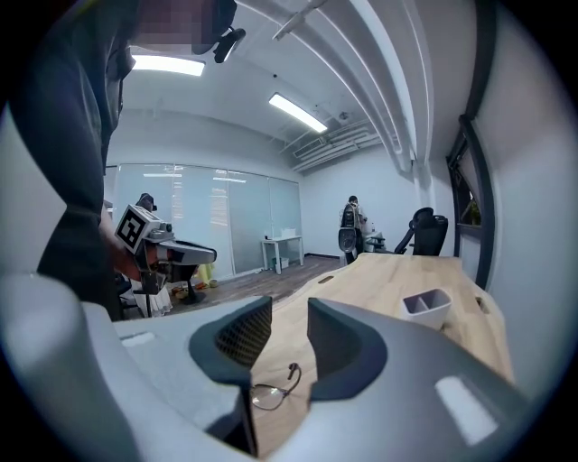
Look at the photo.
### i need the depth for point (284, 145)
A: 5.18 meters
B: 10.78 meters
C: 3.59 meters
D: 7.48 meters
C

### Is point (287, 229) nearer to the point the photo was taken from than point (354, 254)?
A: Yes
B: No
B

### How far from the camera would you say point (289, 246) is?
A: 6.33 meters
B: 11.24 meters
C: 3.56 meters
D: 2.00 meters
C

